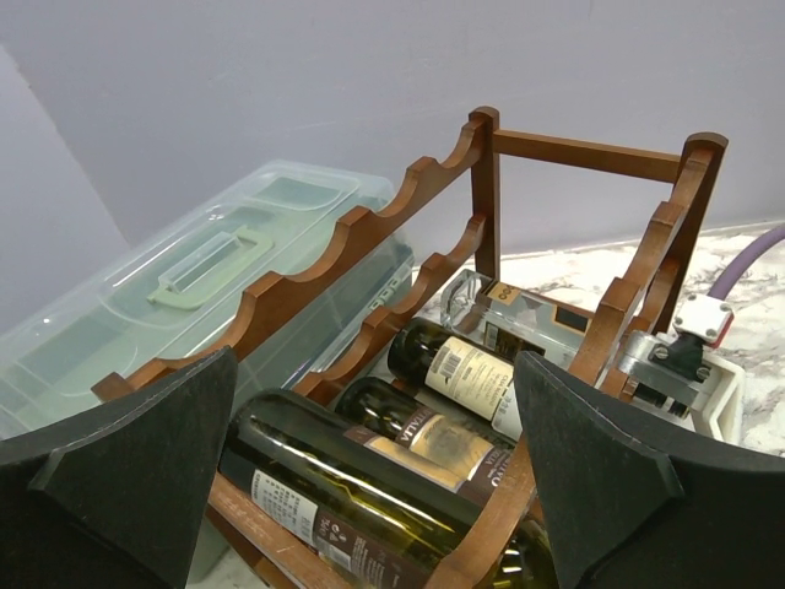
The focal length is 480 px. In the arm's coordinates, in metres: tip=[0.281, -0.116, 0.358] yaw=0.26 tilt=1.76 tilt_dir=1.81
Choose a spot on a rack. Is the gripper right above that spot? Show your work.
Rack: at (626, 291)
Where the gripper would land: (417, 559)
Gap right in the image ≈ 0.131 m
Gap up in the image ≈ 0.112 m
Image right, in the arm's axes = (cos(yaw), sin(yaw)) = (cos(0.26), sin(0.26)) = (0.966, 0.257)
Image up, in the arm's axes = (-sin(yaw), cos(yaw)) = (-0.257, 0.966)
Move = gap right × image right + gap up × image up = 0.131 × (0.966, 0.257) + 0.112 × (-0.257, 0.966) = (0.098, 0.142) m
Target = tip + move = (0.281, -0.116) + (0.098, 0.142) = (0.379, 0.026) m
Length of the move = √(0.098² + 0.142²) = 0.173 m
Lined up (within 0.02 m)? 0.173 ≥ 0.02, so no
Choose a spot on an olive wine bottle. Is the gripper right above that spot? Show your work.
Olive wine bottle: at (432, 356)
Where the gripper would land: (417, 559)
Gap right in the image ≈ 0.015 m
Gap up in the image ≈ 0.244 m
Image right, in the arm's axes = (cos(yaw), sin(yaw)) = (cos(0.26), sin(0.26)) = (0.966, 0.257)
Image up, in the arm's axes = (-sin(yaw), cos(yaw)) = (-0.257, 0.966)
Move = gap right × image right + gap up × image up = 0.015 × (0.966, 0.257) + 0.244 × (-0.257, 0.966) = (-0.048, 0.240) m
Target = tip + move = (0.281, -0.116) + (-0.048, 0.240) = (0.233, 0.124) m
Length of the move = √((-0.048)² + 0.240²) = 0.245 m
Lined up (within 0.02 m)? 0.245 ≥ 0.02, so no
